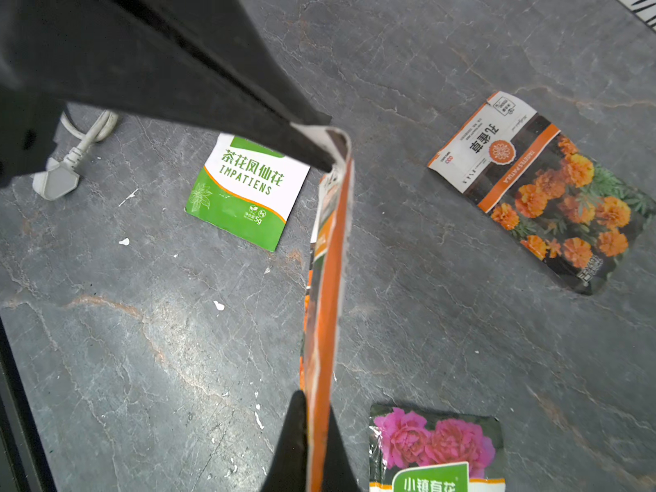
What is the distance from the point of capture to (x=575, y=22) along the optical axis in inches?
12.41

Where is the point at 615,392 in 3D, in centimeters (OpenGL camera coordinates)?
(23.0, -11.0, -23.9)

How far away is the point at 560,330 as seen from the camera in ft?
0.82

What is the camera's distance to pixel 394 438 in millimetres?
223

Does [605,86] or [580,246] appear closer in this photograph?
[580,246]

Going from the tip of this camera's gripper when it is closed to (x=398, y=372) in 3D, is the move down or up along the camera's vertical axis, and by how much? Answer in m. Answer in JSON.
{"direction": "down", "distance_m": 0.050}

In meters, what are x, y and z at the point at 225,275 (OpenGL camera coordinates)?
(-0.099, -0.026, -0.257)

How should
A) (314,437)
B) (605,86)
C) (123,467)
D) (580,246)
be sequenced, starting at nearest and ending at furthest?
(314,437) < (123,467) < (580,246) < (605,86)

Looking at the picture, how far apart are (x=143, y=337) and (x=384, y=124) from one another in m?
0.30

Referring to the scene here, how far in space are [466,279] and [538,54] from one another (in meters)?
0.24

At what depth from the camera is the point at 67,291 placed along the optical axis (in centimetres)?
25.3

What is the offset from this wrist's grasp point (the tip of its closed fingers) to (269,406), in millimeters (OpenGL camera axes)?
(-45, -78, -138)

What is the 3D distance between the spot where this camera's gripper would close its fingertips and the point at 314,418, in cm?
2.8

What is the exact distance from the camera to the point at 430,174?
0.28 metres

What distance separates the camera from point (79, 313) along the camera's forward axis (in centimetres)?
24.8

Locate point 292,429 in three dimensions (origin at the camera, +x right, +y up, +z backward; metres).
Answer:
(-0.010, -0.046, -0.073)

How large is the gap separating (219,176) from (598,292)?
360mm

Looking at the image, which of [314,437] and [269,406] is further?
[269,406]

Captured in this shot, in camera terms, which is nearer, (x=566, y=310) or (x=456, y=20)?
(x=566, y=310)

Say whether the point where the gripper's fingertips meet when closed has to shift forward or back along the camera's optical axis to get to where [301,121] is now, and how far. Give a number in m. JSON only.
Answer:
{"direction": "back", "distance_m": 0.019}

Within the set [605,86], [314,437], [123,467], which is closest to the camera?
[314,437]

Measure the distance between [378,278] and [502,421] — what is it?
144 millimetres

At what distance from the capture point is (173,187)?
0.28 m

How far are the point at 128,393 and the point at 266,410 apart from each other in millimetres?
126

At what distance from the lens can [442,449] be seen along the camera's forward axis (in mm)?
225

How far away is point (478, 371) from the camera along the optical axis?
24.2cm

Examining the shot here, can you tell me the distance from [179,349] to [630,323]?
15.40 inches
